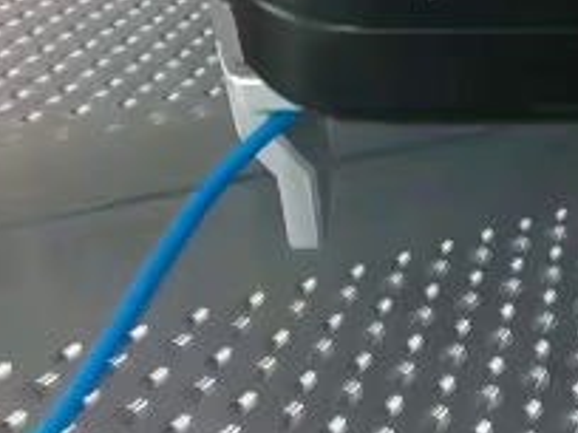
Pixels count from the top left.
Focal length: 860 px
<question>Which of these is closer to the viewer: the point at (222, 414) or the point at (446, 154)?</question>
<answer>The point at (222, 414).</answer>
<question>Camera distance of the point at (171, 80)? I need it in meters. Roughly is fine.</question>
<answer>Around 0.42 metres.</answer>
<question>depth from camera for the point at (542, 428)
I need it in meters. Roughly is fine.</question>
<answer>Around 0.26 metres.</answer>
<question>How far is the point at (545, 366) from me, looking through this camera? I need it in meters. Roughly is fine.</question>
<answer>Around 0.28 metres.</answer>
